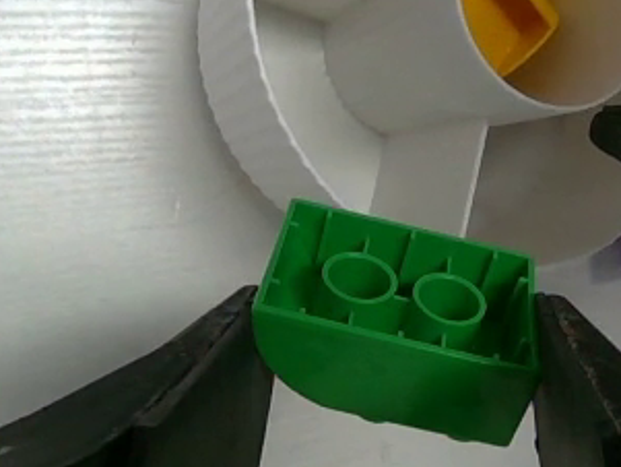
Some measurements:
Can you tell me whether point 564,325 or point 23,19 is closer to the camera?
Point 564,325

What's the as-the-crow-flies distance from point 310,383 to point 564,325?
46mm

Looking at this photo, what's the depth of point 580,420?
83mm

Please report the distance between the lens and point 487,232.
284mm

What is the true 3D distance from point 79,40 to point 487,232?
151mm

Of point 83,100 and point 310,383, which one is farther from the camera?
Point 83,100

